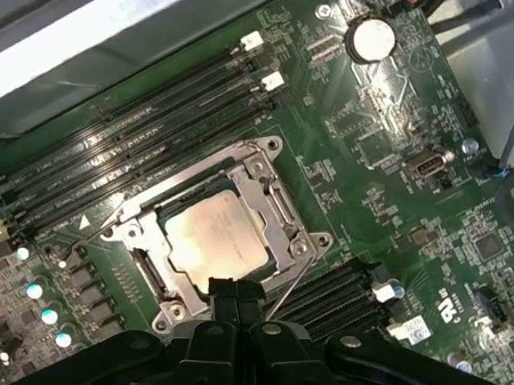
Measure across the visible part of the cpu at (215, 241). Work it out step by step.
Actual size ≈ 4.6 cm
Edges: (172, 263), (253, 223)
Size in the image = √((253 - 172)² + (263 - 223)²) = 90 px
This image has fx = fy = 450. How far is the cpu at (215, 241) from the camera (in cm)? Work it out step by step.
Depth = focal length × actual size / size in the image = 450 × 4.6 / 90 = 23.0 cm
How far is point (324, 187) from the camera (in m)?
0.232
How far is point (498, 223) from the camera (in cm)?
23.4
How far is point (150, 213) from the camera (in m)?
0.226
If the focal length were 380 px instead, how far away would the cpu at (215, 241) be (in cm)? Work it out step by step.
Depth = focal length × actual size / size in the image = 380 × 4.6 / 90 = 19.4 cm
